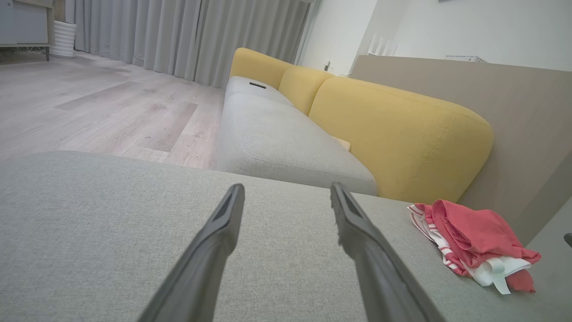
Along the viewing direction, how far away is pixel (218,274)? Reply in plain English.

Pixel (218,274) has a depth from the camera of 2.8 inches.

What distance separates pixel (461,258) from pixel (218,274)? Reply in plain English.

The distance of pixel (461,258) from pixel (218,274) is about 17.9 inches.

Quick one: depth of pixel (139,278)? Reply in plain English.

In camera coordinates, pixel (139,278) has a depth of 7.9 inches.

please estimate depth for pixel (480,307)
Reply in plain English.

Pixel (480,307) lies at roughly 11.9 inches from the camera.

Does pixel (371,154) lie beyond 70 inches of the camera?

Nope

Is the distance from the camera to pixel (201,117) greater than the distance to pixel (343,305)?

Yep

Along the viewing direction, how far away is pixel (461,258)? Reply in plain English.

The distance between the lens and pixel (461,258) is 14.4 inches.

